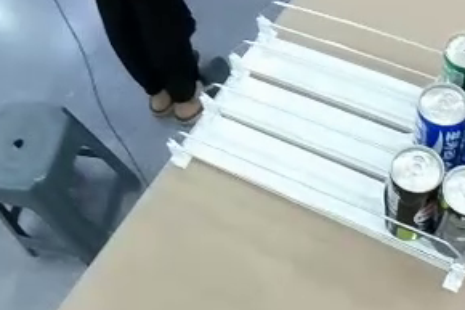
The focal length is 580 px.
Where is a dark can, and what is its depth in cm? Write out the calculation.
Position in the image: (417, 169)
Edges: (385, 189), (436, 196)
Apparent size = √((436 - 385)² + (196 - 189)²) = 51 px
Actual size ≈ 5.0 cm
Depth = focal length · actual size / apparent size = 580 · 5.0 / 51 = 56.9 cm
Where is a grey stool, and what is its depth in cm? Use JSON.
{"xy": [32, 142], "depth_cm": 142.3}
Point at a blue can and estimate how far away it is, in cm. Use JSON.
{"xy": [443, 108], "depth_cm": 52.8}
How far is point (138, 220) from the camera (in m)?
0.704
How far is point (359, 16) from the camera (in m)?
0.785
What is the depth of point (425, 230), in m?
0.579
